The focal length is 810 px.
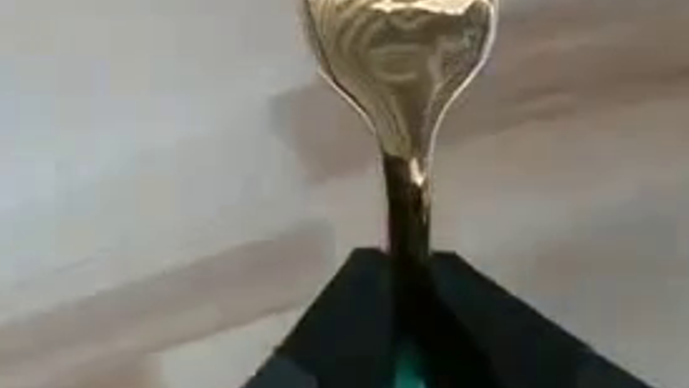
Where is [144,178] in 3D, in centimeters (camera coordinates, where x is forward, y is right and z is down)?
(18.7, -4.6, -0.4)

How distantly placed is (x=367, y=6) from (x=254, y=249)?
97 millimetres

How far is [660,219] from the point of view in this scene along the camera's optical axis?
167mm

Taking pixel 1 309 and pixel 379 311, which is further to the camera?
pixel 1 309

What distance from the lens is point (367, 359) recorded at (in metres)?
0.074

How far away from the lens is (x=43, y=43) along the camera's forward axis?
18.2cm

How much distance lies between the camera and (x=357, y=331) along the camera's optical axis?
0.079 metres

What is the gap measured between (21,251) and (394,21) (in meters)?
0.136

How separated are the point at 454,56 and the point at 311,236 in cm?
9.0

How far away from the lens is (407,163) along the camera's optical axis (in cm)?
10.1

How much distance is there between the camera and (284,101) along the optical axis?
17.5cm

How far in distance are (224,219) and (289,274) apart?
19 mm

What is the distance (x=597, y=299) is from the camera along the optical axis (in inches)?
6.86

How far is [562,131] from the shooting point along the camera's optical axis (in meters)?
0.166

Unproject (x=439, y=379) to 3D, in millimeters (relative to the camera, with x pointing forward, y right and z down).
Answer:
(90, 10, 20)

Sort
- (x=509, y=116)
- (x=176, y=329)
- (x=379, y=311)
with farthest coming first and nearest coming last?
(x=176, y=329) → (x=509, y=116) → (x=379, y=311)

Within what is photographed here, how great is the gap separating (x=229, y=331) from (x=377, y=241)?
4.3cm

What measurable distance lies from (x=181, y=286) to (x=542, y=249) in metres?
0.083

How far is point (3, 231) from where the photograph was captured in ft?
0.651

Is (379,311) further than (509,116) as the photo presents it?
No

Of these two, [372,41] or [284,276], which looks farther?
[284,276]

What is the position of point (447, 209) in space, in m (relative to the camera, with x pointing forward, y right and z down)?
(0.175, 0.022, 0.003)

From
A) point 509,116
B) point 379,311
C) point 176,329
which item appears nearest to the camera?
point 379,311
